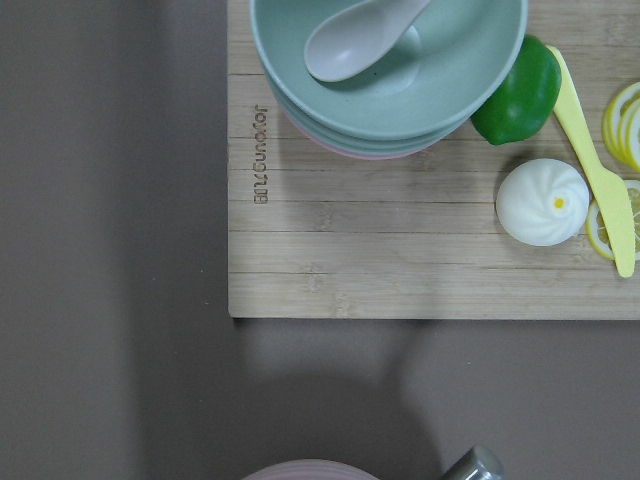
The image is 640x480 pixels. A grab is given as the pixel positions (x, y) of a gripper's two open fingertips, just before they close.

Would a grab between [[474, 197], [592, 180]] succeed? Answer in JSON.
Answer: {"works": true}

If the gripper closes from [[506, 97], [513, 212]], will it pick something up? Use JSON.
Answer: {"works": false, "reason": "finger_hits_object"}

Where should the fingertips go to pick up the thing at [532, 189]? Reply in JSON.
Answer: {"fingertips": [[532, 146], [537, 260]]}

